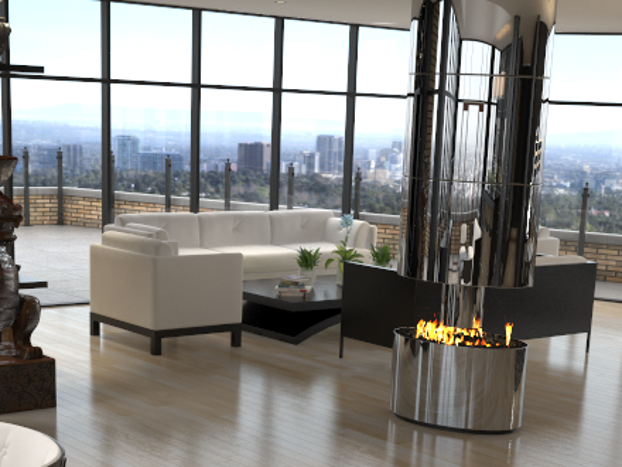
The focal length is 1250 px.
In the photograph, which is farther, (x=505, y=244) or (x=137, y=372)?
(x=137, y=372)

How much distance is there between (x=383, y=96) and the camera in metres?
13.9

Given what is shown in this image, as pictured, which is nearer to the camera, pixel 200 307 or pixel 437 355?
pixel 437 355

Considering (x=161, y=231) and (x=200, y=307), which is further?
(x=161, y=231)

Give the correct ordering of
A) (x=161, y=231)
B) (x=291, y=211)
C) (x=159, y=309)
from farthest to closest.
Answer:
(x=291, y=211) > (x=161, y=231) > (x=159, y=309)

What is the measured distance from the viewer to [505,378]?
738 cm

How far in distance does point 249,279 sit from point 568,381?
12.3ft

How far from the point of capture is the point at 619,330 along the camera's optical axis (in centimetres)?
1152

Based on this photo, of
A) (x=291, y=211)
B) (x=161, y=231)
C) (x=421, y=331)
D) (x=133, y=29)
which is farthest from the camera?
(x=291, y=211)

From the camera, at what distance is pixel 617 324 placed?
1185cm

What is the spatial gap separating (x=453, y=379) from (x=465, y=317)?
40 cm

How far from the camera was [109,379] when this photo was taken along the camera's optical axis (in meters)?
8.56

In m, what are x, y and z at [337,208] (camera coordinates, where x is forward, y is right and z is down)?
(13.72, 0.28, -0.25)

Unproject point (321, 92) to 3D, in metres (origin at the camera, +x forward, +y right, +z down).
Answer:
(13.36, 0.11, -1.43)

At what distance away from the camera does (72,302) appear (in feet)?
38.7

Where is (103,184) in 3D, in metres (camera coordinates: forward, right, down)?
(11.91, -1.93, -0.44)

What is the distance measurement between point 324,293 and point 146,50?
308 cm

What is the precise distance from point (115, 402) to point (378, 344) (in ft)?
7.41

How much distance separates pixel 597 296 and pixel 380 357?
452 centimetres

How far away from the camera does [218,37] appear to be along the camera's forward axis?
12.6m

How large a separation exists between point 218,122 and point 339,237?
1.66 m

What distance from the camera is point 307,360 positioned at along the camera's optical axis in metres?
9.54

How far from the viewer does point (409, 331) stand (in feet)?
25.6
